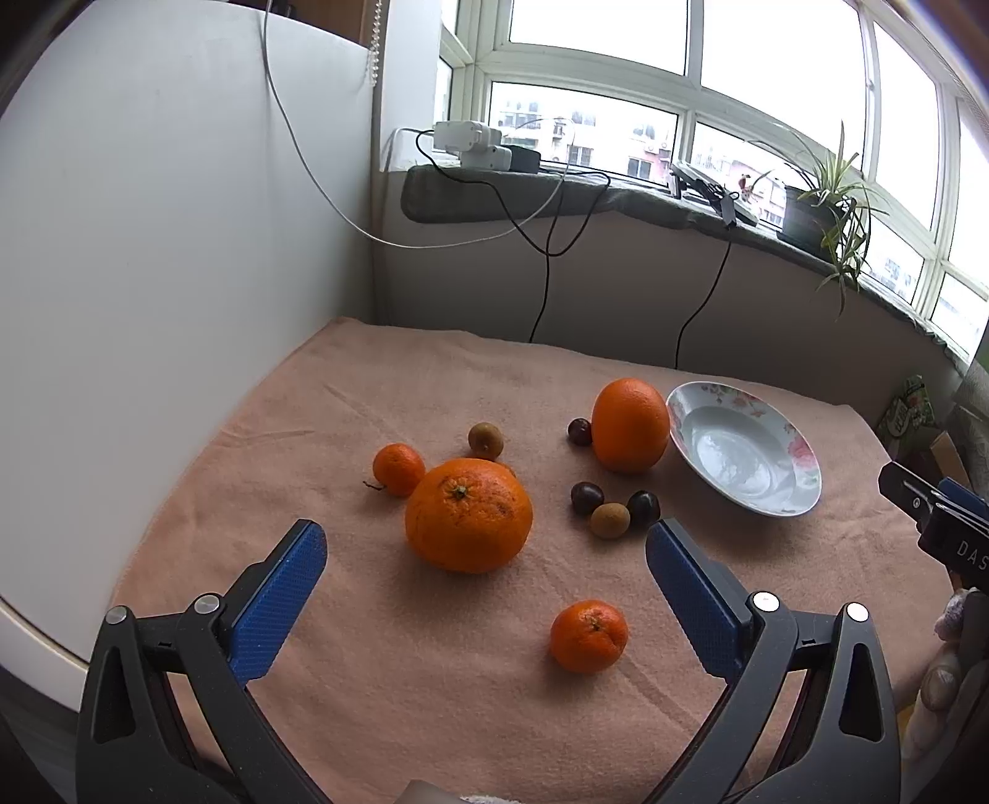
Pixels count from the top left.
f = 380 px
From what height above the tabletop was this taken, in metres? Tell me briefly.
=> The camera is 0.210 meters above the tabletop.
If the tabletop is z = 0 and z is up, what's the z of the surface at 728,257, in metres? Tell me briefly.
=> Relative to the tabletop, the height of the surface at 728,257 is 0.139 meters.
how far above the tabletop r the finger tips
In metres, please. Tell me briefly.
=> The tool tip's height over the tabletop is 0.103 meters.
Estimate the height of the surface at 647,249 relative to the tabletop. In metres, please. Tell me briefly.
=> Relative to the tabletop, the height of the surface at 647,249 is 0.116 meters.
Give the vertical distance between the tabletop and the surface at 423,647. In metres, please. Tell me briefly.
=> Measured up from the tabletop, the surface at 423,647 is at 0.000 meters.
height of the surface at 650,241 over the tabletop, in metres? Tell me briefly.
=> Measured up from the tabletop, the surface at 650,241 is at 0.129 meters.
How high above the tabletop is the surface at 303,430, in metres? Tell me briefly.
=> Measured up from the tabletop, the surface at 303,430 is at 0.000 meters.
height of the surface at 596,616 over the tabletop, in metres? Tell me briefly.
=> Relative to the tabletop, the height of the surface at 596,616 is 0.031 meters.
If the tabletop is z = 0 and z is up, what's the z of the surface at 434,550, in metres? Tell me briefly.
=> Relative to the tabletop, the height of the surface at 434,550 is 0.029 meters.
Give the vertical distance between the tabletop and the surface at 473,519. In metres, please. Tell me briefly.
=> Relative to the tabletop, the height of the surface at 473,519 is 0.046 meters.
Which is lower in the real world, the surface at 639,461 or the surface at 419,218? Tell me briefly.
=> Of the surface at 639,461 and the surface at 419,218, the surface at 639,461 is lower.
